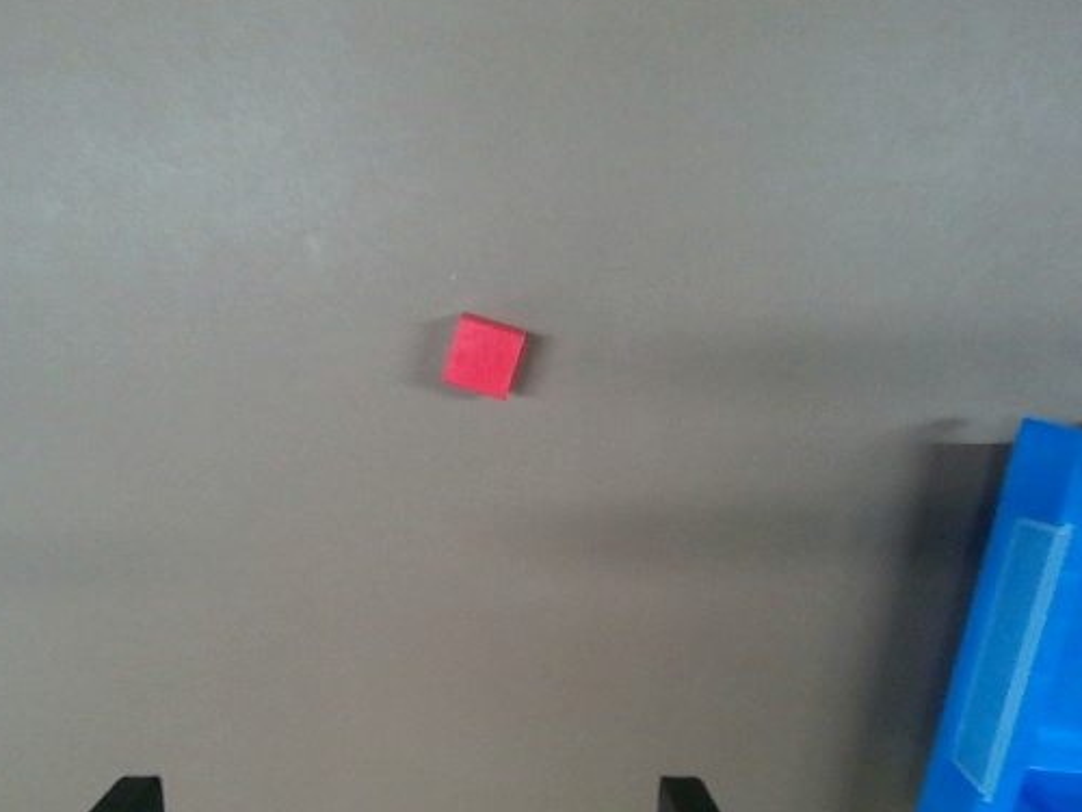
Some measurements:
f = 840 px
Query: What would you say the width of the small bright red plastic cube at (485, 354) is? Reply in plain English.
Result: To fit around the small bright red plastic cube at (485, 354), the fingers should spread 3.5 centimetres.
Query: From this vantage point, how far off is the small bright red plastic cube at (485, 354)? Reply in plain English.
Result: The small bright red plastic cube at (485, 354) is at a depth of 44.3 centimetres.
